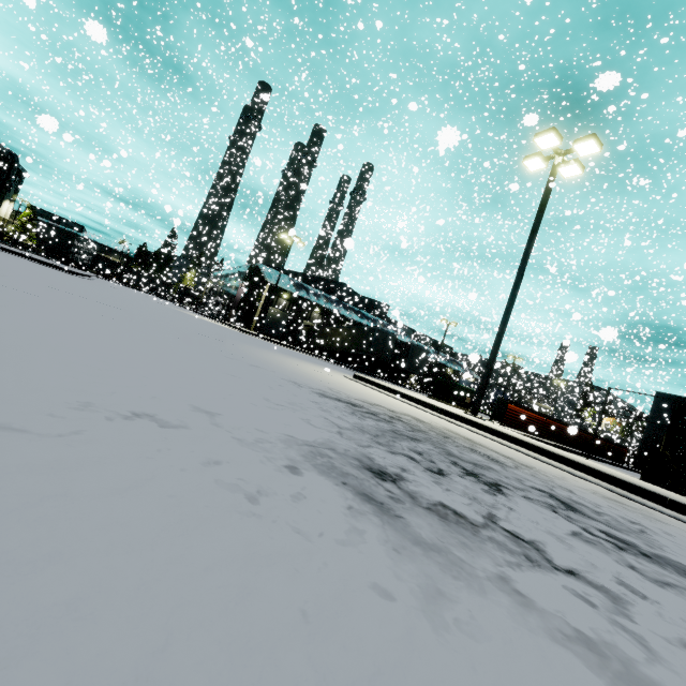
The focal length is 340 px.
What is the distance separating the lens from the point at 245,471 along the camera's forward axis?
1.49m

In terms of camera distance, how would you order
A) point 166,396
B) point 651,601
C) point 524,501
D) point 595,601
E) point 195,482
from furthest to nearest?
point 524,501, point 166,396, point 651,601, point 595,601, point 195,482

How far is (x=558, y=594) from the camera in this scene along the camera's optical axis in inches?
54.0

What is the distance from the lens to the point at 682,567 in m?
2.45

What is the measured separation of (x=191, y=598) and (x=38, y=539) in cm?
37

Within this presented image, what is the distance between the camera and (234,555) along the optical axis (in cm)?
93

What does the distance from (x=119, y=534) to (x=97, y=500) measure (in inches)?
6.6

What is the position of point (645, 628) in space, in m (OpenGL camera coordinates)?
(1.19, -1.13, -1.35)

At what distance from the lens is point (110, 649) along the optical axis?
1.93 feet

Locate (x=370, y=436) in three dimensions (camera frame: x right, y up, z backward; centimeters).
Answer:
(26, -88, -321)

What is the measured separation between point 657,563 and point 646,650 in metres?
1.67

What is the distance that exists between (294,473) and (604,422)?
92184 mm

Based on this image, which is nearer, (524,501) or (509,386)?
(524,501)

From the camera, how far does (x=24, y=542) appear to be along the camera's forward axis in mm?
740

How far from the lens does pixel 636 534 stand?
304 centimetres

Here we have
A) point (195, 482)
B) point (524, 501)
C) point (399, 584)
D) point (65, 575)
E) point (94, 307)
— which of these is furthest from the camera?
point (94, 307)

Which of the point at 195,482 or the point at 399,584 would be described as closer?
the point at 399,584

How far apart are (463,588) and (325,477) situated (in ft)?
2.59

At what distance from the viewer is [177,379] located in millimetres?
2830

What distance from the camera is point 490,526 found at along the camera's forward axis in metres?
1.88

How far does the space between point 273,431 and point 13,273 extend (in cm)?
888

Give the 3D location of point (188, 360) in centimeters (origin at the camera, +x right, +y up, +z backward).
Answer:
(-181, -21, -400)

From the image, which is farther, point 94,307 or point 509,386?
point 509,386
